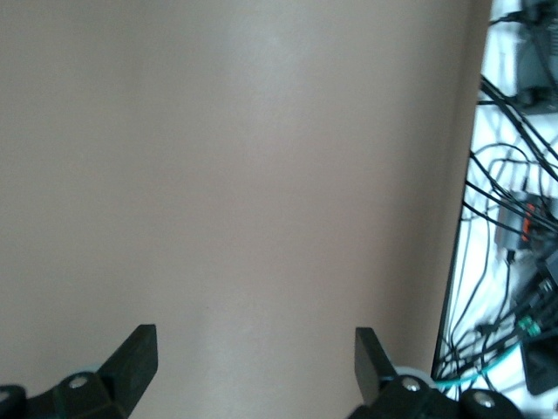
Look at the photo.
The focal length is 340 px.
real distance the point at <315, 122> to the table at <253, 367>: 0.348 metres
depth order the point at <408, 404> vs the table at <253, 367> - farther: The table at <253, 367>
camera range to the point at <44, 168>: 0.393 metres
